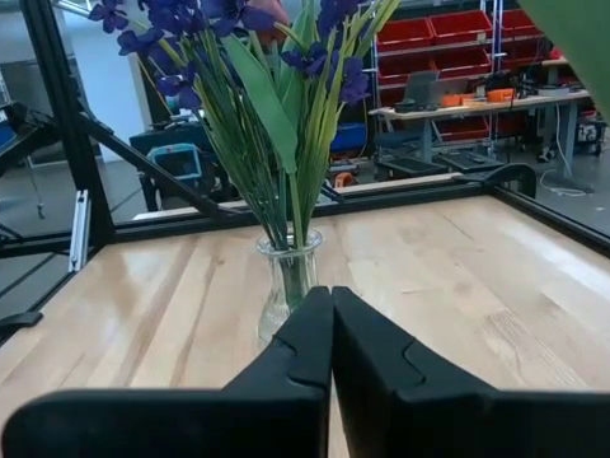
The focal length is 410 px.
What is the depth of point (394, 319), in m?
0.422
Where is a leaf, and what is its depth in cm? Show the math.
Pixel: (256, 78)
Endpoints: (234, 37), (296, 160)
Size in the image = sqrt((296 - 234)**2 + (160 - 37)**2) = 138 px
Physical size ~ 8.4 cm
Distance from the camera = focal length * physical size / size in the image = 410 * 8.4 / 138 = 25.0 cm
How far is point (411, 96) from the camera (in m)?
3.414
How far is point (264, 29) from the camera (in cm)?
24.8
